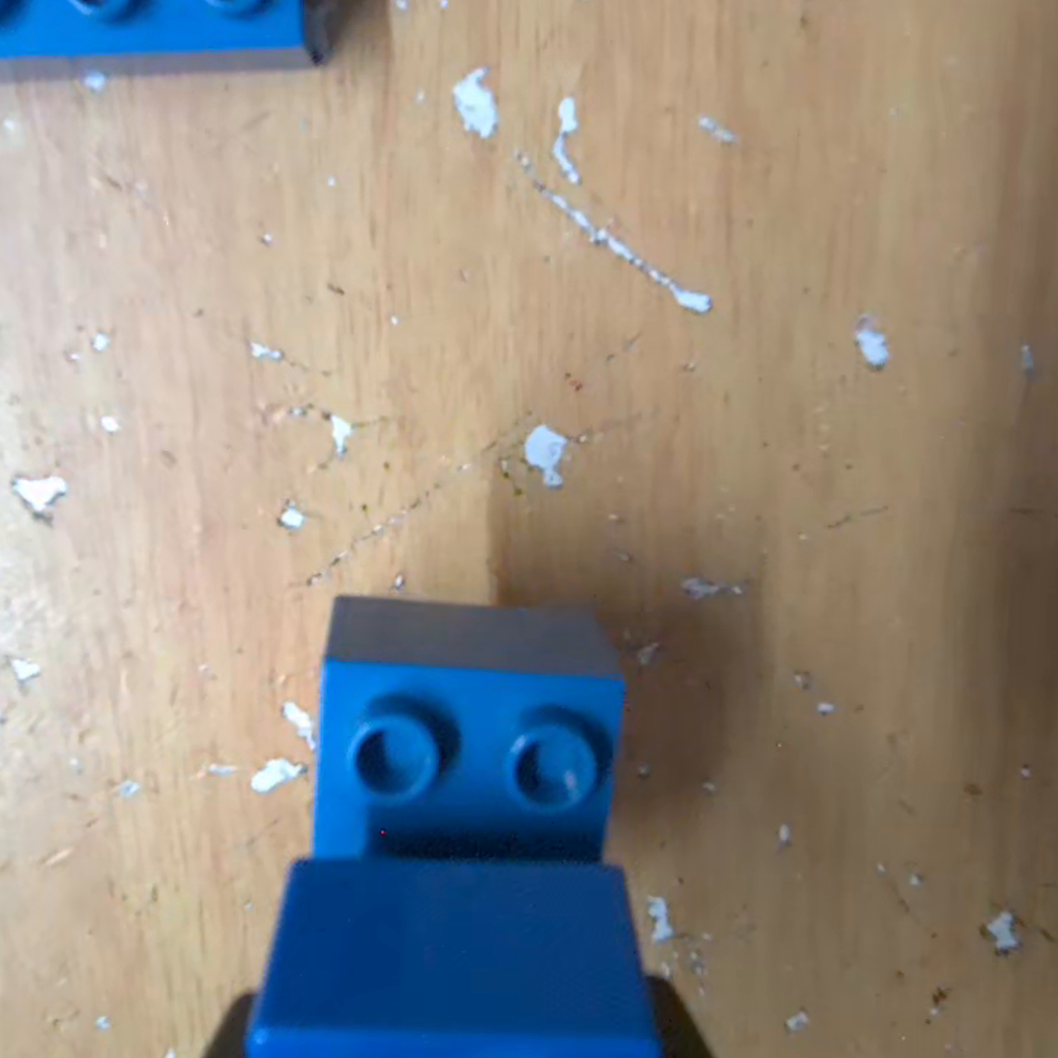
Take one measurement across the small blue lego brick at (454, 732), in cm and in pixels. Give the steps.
True size ≈ 3.0 cm
Opposite edges: (319, 726), (619, 741)
Size in the image = √((619 - 319)² + (741 - 726)²) = 300 px
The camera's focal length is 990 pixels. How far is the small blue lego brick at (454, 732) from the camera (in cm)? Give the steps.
Distance = focal length · true size / size in the image = 990 · 3.0 / 300 = 9.9 cm
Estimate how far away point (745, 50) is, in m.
0.141
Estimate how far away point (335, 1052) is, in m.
0.075
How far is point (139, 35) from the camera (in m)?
0.122
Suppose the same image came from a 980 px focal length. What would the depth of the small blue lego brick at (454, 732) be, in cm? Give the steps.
Distance = focal length · true size / size in the image = 980 · 3.0 / 300 = 9.8 cm
